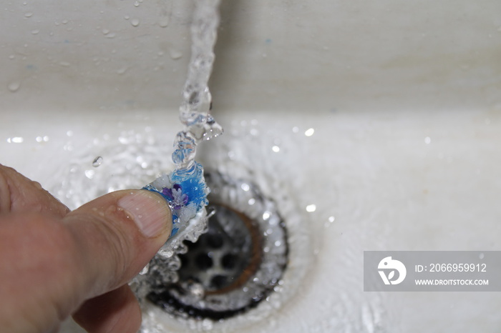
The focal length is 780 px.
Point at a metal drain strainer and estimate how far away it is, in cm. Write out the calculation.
Location: (228, 256)
Edges: (191, 317), (264, 197)
Span in the image = sqrt((264 - 191)^2 + (317 - 197)^2) = 140 px
True span ≈ 6.2 cm
Distance from the camera = focal length * true span / span in the image = 780 * 6.2 / 140 = 34.5 cm
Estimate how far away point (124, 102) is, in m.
0.340
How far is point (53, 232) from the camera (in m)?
0.214
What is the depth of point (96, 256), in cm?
22.9
